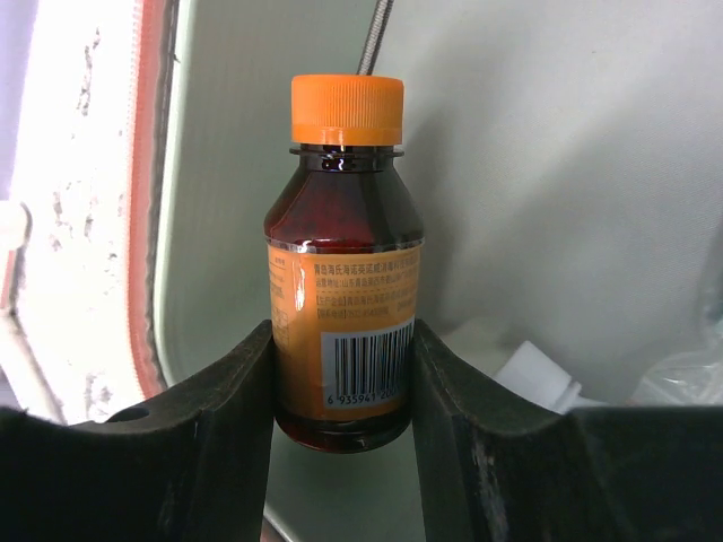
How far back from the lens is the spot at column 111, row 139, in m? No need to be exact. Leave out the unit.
0.30
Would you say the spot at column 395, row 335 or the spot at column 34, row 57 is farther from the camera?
spot at column 34, row 57
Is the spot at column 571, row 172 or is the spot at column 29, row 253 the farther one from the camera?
spot at column 29, row 253
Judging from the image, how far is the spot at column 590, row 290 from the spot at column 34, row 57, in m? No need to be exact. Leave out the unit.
0.42
